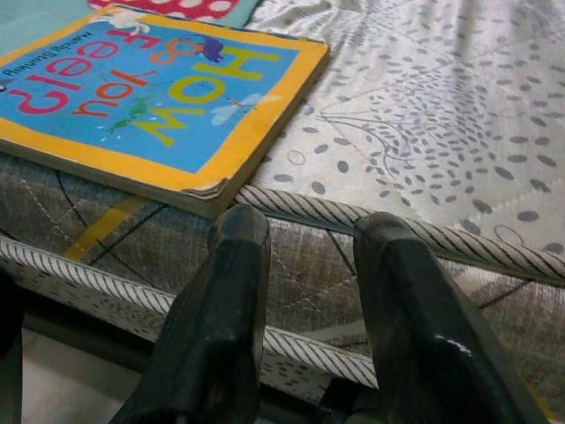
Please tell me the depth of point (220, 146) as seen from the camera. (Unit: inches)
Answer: 6.7 in
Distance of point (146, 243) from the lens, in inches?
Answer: 6.7 in
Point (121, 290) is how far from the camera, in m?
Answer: 0.188 m
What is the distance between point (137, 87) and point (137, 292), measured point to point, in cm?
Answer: 11.4 cm
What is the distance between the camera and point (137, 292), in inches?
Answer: 7.3 in
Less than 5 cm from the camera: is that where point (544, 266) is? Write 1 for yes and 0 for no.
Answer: 0
